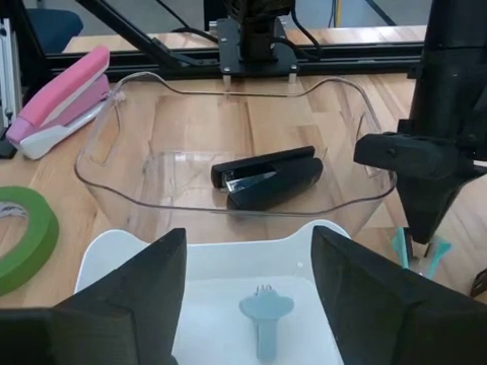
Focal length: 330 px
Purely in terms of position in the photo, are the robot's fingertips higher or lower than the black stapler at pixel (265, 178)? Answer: lower
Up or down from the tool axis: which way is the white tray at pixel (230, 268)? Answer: down
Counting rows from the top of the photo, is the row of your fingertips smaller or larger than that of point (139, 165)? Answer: larger
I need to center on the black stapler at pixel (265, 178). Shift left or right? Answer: right
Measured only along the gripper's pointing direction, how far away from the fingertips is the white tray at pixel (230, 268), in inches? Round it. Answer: 6
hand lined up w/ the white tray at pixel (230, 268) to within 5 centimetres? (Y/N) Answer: N
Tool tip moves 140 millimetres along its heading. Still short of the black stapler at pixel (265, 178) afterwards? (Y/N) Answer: Y
